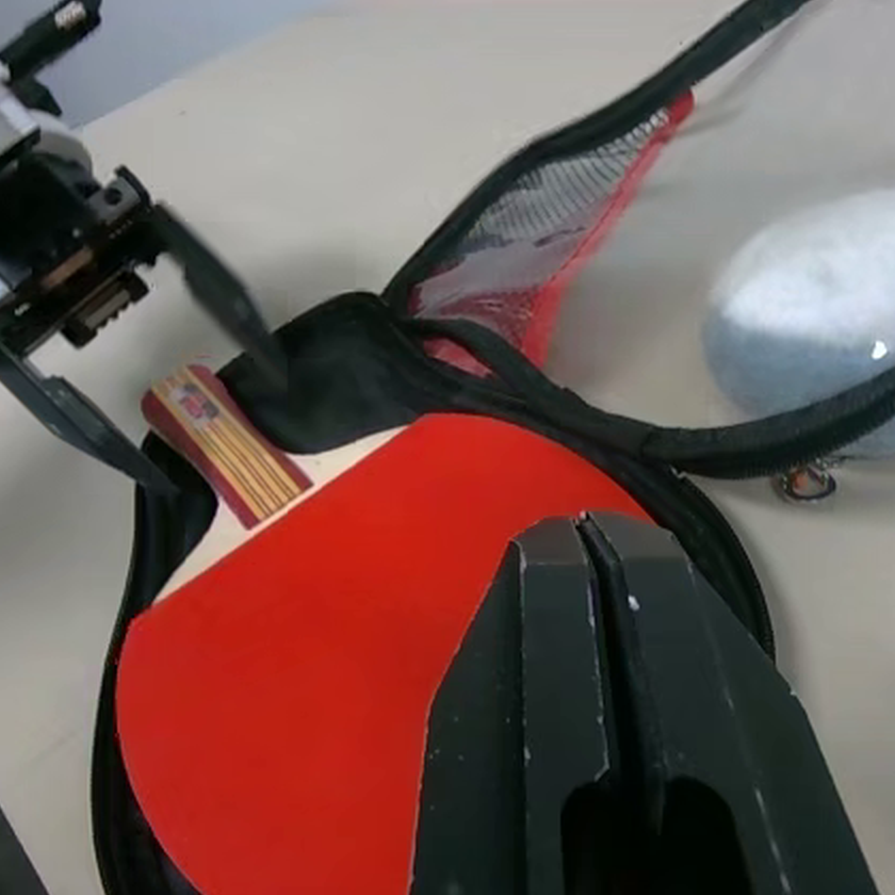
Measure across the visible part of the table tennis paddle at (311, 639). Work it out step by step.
Actual size ≈ 13.7 cm
Endpoints: (176, 864), (447, 415)
Size in pixels = sqrt((447 - 176)^2 + (864 - 415)^2) = 524 px
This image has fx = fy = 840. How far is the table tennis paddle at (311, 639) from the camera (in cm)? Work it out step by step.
Distance from the camera = focal length * actual size / size in pixels = 840 * 13.7 / 524 = 22.0 cm
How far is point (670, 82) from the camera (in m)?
0.288
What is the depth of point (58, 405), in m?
0.249
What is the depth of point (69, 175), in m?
0.245
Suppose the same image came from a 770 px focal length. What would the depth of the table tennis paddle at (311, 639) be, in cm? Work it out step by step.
Distance from the camera = focal length * actual size / size in pixels = 770 * 13.7 / 524 = 20.1 cm
